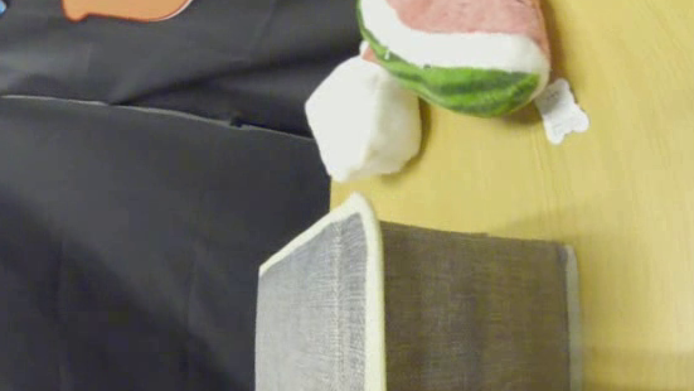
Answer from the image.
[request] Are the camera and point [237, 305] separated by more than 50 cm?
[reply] Yes
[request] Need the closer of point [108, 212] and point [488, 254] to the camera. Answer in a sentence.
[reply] In this photo, of point [108, 212] and point [488, 254], the one closer to the camera is point [488, 254].
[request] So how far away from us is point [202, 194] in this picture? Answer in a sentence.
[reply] Point [202, 194] lies at roughly 95.8 cm from the camera.
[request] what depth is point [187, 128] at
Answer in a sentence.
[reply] From where the picture was taken, point [187, 128] is about 96.3 cm away.
